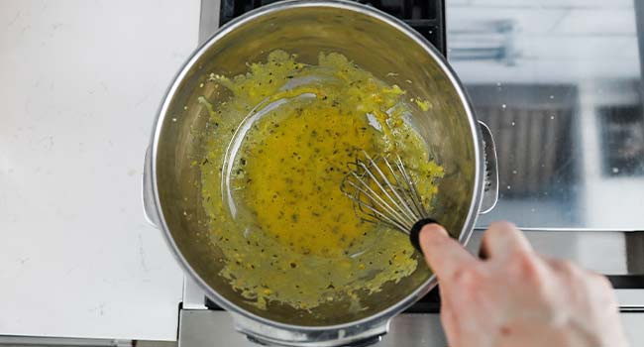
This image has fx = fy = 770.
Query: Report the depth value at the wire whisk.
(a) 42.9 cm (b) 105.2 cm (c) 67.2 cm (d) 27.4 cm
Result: c
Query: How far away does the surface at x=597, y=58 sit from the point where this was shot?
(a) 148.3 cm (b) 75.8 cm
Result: b
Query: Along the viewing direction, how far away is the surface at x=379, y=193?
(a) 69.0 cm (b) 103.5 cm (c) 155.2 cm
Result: a
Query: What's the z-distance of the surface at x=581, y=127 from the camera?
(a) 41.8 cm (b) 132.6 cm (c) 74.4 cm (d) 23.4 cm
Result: c
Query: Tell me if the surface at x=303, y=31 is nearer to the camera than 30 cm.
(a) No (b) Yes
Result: a
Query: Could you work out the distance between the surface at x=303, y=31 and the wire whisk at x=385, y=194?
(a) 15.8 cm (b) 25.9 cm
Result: a
